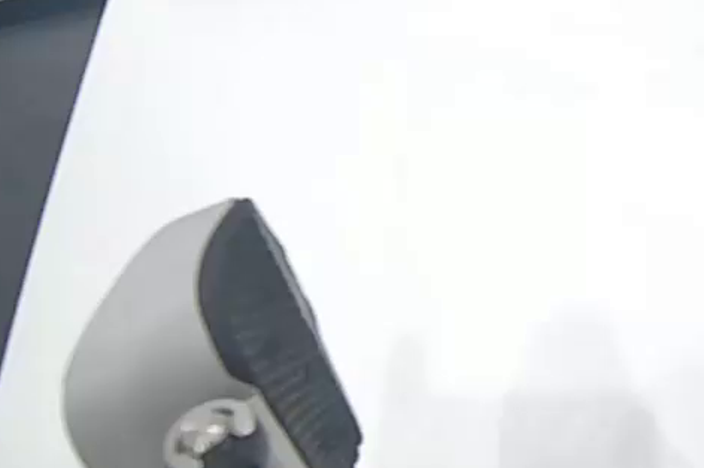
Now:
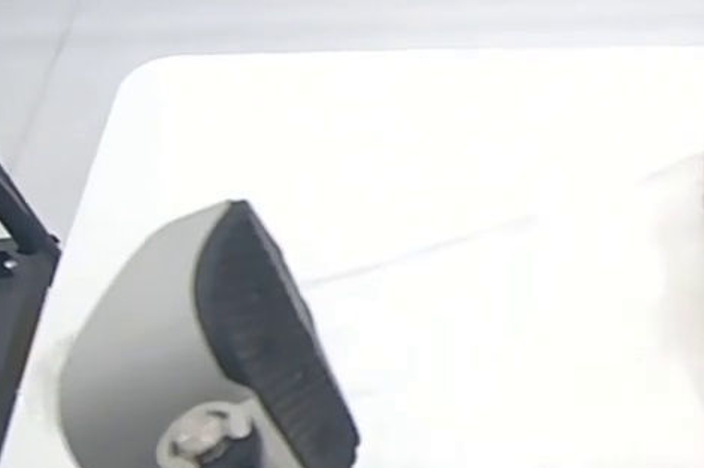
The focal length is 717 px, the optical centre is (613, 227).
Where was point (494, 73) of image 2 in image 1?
out of view
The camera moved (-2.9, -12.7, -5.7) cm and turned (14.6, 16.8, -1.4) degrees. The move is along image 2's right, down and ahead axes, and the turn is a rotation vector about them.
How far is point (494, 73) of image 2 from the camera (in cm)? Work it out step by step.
Same point in image 1: out of view, so can't triangulate
Estimated depth: about 47.7 cm
